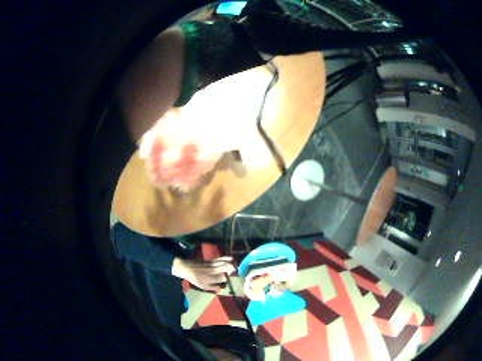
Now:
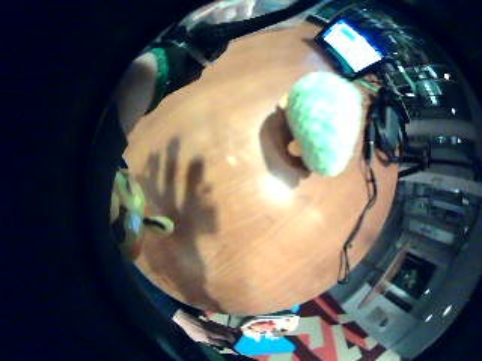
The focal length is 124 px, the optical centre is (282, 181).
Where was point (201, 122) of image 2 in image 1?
out of view
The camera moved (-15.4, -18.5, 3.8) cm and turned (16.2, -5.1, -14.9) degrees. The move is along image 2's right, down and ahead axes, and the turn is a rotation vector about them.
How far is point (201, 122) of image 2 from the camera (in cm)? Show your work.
In image 1: out of view, so can't triangulate
Depth by eye ≈ 12.3 cm
